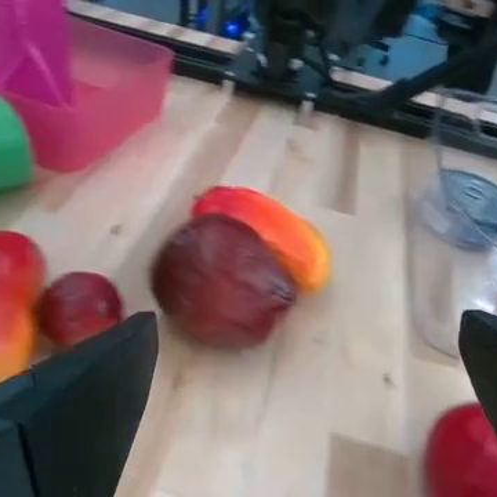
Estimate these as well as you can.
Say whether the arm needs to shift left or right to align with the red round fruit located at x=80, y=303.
left

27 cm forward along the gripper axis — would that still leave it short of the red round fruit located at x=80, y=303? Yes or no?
no

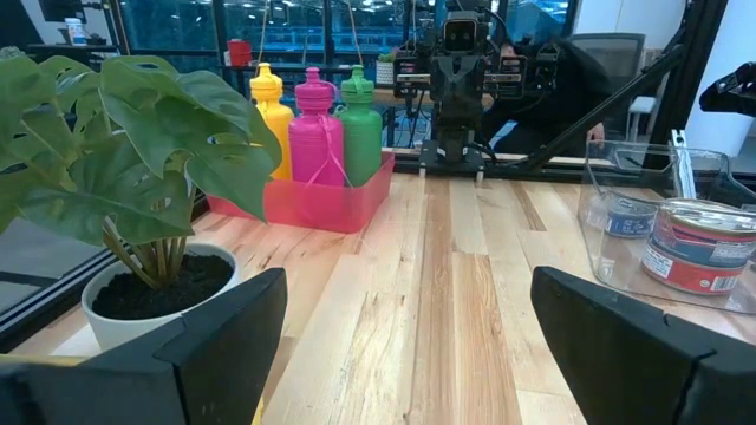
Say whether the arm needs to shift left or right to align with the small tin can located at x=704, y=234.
right

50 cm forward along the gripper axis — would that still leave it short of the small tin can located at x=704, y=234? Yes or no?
no

